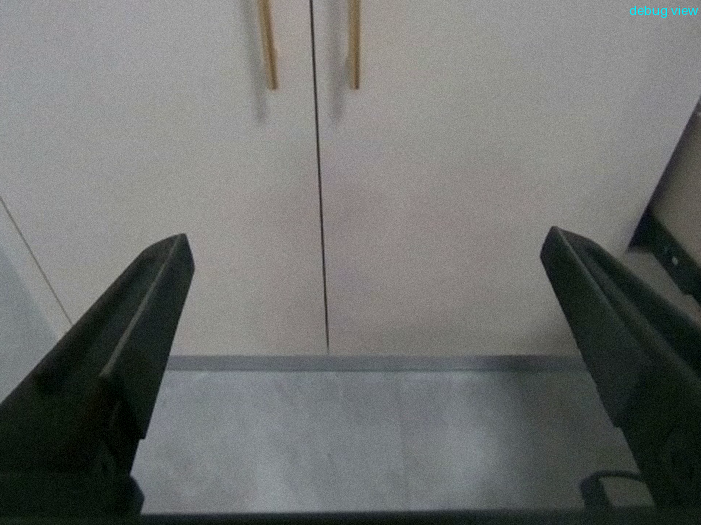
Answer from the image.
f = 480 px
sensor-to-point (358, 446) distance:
0.738 meters.
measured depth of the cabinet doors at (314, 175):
0.539 meters.
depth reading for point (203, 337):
0.710 meters.
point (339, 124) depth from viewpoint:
0.500 meters.
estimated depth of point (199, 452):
0.729 meters.
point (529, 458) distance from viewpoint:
0.719 meters.
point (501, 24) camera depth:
0.439 meters.
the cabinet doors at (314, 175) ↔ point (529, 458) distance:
0.542 meters.
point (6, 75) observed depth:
0.457 meters.
